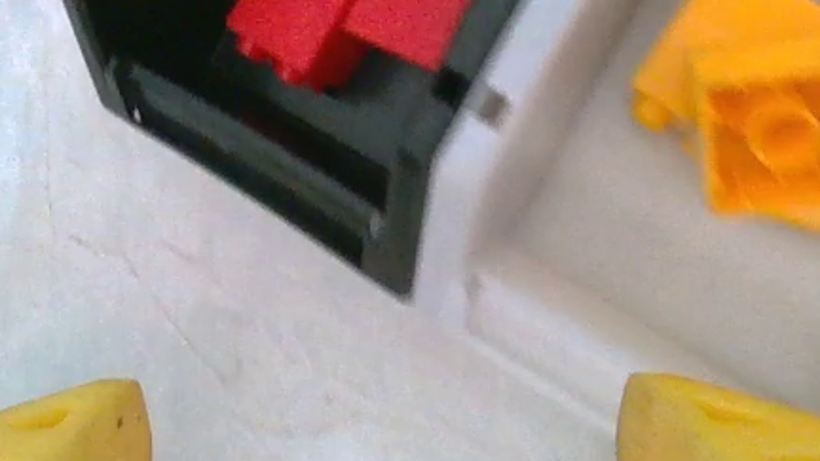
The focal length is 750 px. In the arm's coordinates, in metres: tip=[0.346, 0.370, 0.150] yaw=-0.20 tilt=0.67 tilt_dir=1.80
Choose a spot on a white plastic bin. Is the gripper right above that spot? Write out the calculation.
White plastic bin: at (568, 247)
Where the gripper would land: (501, 332)
Offset right in the image ≈ 0.013 m
Offset up in the image ≈ 0.020 m
Image right, in the arm's axes = (cos(yaw), sin(yaw)) = (cos(-0.20), sin(-0.20)) = (0.980, -0.199)
Image up, in the arm's axes = (-sin(yaw), cos(yaw)) = (0.199, 0.980)
Move = offset right * image right + offset up * image up = 0.013 * (0.980, -0.199) + 0.020 * (0.199, 0.980) = (0.017, 0.017) m
Goal = tip + move = (0.346, 0.370) + (0.017, 0.017) = (0.363, 0.387) m
Distance to move = sqrt(0.017^2 + 0.017^2) = 0.024 m
Lined up (within 0.02 m)? 0.024 >= 0.02, so no
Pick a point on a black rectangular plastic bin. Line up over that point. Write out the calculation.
Black rectangular plastic bin: at (245, 152)
Where the gripper would land: (501, 332)
Offset right in the image ≈ -0.071 m
Offset up in the image ≈ 0.048 m
Image right, in the arm's axes = (cos(yaw), sin(yaw)) = (cos(-0.20), sin(-0.20)) = (0.980, -0.199)
Image up, in the arm's axes = (-sin(yaw), cos(yaw)) = (0.199, 0.980)
Move = offset right * image right + offset up * image up = -0.071 * (0.980, -0.199) + 0.048 * (0.199, 0.980) = (-0.060, 0.061) m
Goal = tip + move = (0.346, 0.370) + (-0.060, 0.061) = (0.286, 0.431) m
Distance to move = sqrt((-0.060)^2 + 0.061^2) = 0.086 m
Already lined up (within 0.02 m)? 0.086 >= 0.02, so no
